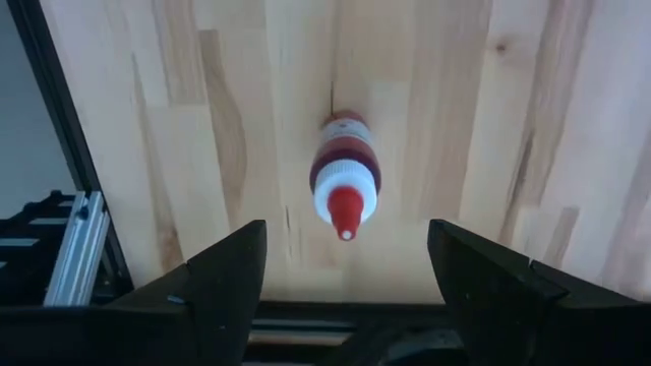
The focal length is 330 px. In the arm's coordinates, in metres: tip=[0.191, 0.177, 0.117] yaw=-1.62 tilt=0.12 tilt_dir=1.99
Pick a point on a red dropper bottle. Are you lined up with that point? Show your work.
Red dropper bottle: at (345, 176)
Where the gripper would land: (357, 213)
Offset right in the picture ≈ -0.006 m
Offset up in the picture ≈ 0.007 m
Picture right, in the arm's axes = (cos(yaw), sin(yaw)) = (cos(-1.62), sin(-1.62)) = (-0.049, -0.999)
Picture up, in the arm's axes = (-sin(yaw), cos(yaw)) = (0.999, -0.049)
Move = offset right · picture right + offset up · picture up = -0.006 · (-0.049, -0.999) + 0.007 · (0.999, -0.049) = (0.007, 0.006) m
Goal = tip + move = (0.191, 0.177) + (0.007, 0.006) = (0.198, 0.183) m
Distance to move = √(0.007² + 0.006²) = 0.009 m
Lined up (within 0.02 m)? 0.009 < 0.02, so yes
